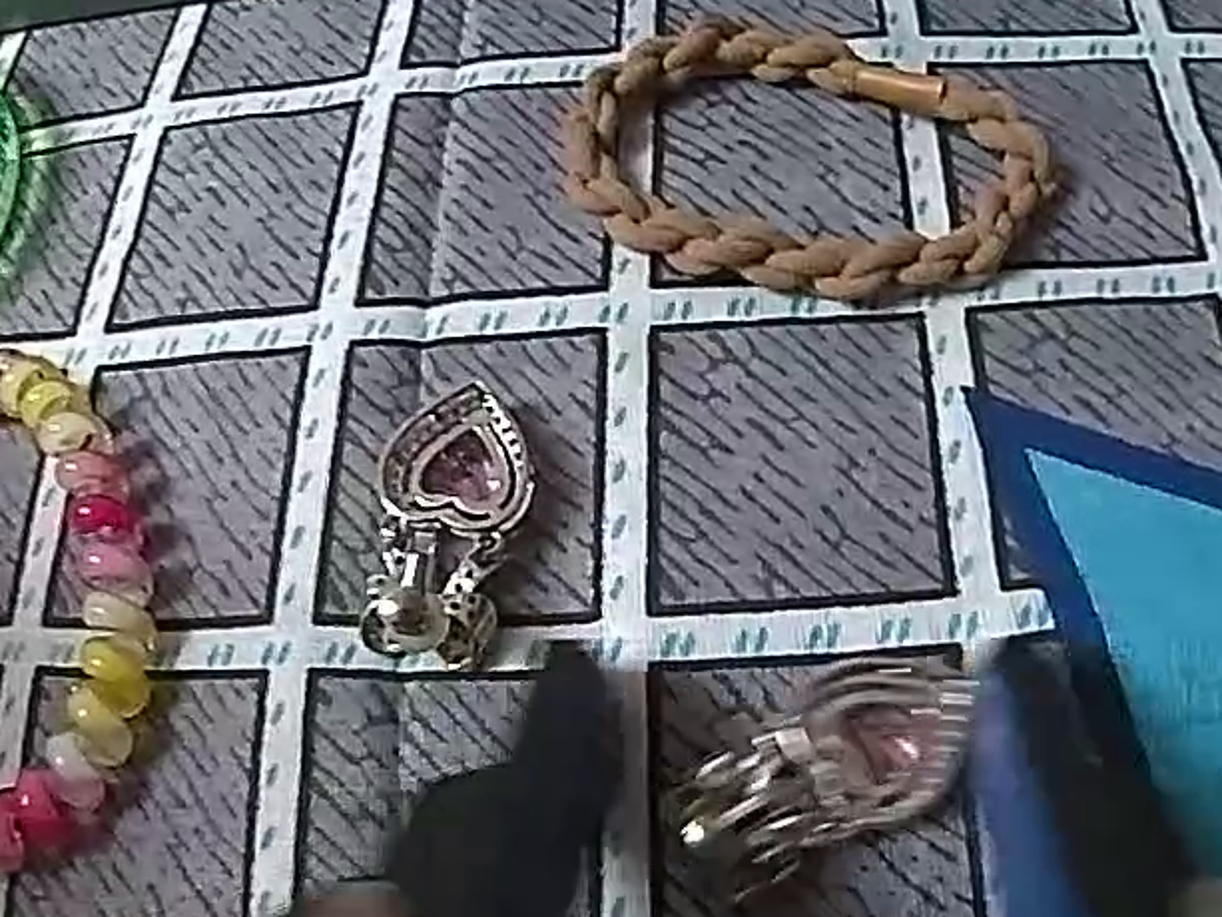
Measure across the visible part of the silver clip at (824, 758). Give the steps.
Physical span: about 1.7 cm
Edges: (797, 693), (860, 842)
Span in pixels = sqrt((860 - 797)^2 + (842 - 693)^2) = 162 px
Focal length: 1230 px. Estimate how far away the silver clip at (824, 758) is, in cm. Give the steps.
Depth = focal length * physical span / span in pixels = 1230 * 1.7 / 162 = 12.9 cm
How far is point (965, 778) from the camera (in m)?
0.125
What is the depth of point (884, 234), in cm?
16.1
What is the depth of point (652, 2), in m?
0.184
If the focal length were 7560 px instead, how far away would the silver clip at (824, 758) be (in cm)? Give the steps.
Depth = focal length * physical span / span in pixels = 7560 * 1.7 / 162 = 79.3 cm
